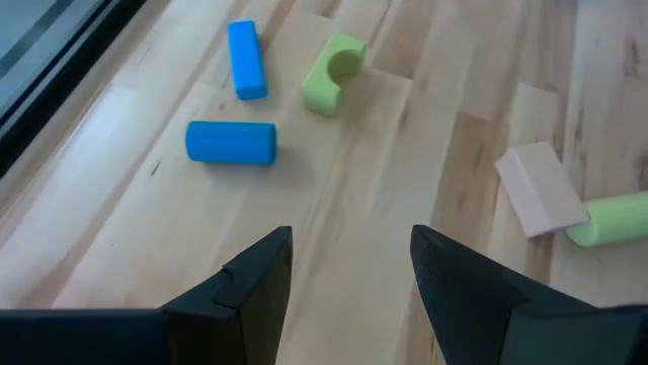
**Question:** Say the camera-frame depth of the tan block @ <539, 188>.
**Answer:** 22.0 cm

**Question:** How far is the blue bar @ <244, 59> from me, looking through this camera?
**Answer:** 28.0 cm

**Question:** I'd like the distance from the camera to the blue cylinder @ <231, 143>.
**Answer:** 23.6 cm

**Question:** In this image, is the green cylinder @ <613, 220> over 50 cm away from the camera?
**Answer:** Nope

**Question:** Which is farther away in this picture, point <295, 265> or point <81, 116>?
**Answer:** Point <81, 116>

